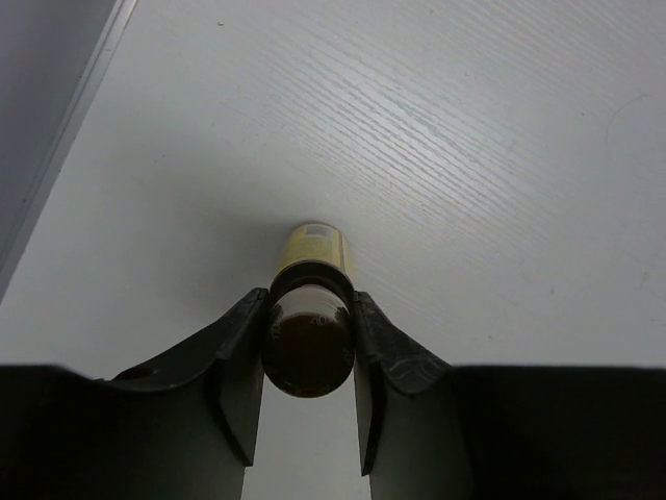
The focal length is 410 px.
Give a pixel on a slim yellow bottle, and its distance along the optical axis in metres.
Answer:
(313, 249), 0.184 metres

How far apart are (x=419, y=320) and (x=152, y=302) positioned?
0.184 meters

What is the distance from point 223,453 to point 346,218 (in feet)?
0.644

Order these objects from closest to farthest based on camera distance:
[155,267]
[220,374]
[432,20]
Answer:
[220,374], [432,20], [155,267]

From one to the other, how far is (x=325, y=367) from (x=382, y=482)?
1.89 inches

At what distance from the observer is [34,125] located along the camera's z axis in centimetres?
24.8

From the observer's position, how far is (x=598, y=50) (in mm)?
250

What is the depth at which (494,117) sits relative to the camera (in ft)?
0.842

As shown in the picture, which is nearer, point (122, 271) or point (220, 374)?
point (220, 374)

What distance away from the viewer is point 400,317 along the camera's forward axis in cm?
28.3

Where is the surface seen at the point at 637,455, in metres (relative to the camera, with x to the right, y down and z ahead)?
(0.022, 0.014, 0.029)

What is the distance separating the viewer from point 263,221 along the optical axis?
0.873 ft

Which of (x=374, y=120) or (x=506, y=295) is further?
(x=506, y=295)

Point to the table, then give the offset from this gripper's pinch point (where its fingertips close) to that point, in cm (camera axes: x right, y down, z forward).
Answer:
(489, 146), offset (11.1, -8.6, 11.1)

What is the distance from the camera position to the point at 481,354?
0.957 ft

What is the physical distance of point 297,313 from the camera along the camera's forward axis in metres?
0.119

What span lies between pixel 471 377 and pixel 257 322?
9.2 cm

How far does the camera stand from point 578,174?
0.873 feet

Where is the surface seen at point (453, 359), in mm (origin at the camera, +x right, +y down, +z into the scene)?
(92, 76, 292)
